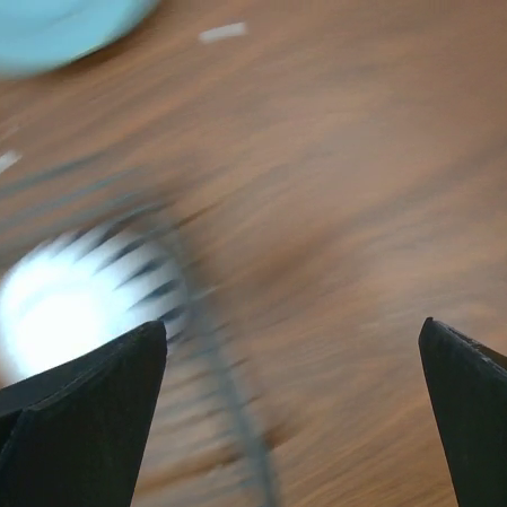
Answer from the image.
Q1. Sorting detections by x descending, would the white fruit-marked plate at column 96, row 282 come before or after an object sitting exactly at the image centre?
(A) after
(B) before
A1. (A)

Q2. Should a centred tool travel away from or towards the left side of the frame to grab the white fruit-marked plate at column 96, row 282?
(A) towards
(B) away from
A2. (A)

